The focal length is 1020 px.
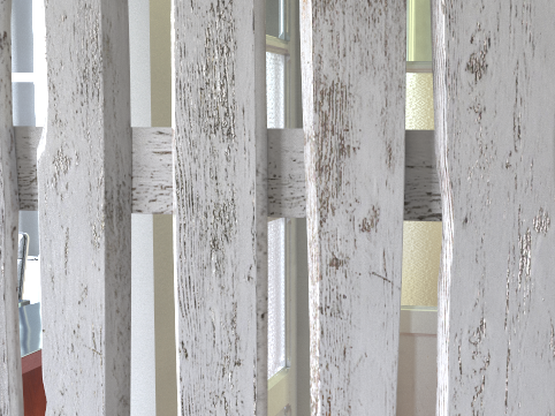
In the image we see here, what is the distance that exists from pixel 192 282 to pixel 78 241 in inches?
6.9

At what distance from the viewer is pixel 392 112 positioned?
1.30 meters

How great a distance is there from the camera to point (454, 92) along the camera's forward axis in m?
1.28

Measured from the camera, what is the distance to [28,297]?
512 centimetres

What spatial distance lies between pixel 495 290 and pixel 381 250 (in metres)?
0.16

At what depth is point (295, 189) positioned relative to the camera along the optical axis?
1369mm

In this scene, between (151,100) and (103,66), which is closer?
(103,66)

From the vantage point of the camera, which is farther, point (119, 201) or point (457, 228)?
point (119, 201)

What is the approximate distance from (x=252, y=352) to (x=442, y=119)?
1.33 feet

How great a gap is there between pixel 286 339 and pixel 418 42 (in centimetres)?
134

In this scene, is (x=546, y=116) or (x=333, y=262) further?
(x=333, y=262)

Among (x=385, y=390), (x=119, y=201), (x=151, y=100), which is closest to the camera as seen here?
(x=385, y=390)

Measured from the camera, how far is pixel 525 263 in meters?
1.27

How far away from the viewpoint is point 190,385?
1.42m

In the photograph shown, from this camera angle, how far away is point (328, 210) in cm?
134

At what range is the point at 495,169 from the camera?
4.17 feet

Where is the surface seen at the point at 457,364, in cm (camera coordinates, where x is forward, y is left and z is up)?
(131, -23, -20)

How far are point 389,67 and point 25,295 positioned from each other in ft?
13.5

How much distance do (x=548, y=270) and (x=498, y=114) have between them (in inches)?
8.1

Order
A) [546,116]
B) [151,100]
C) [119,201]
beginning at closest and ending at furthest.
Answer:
[546,116], [119,201], [151,100]

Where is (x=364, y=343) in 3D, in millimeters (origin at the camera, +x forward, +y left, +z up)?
(1339, -115, -180)

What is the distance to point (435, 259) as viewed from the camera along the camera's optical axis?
12.0 feet

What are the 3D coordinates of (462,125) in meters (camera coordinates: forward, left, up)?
(1.28, -0.23, 0.11)
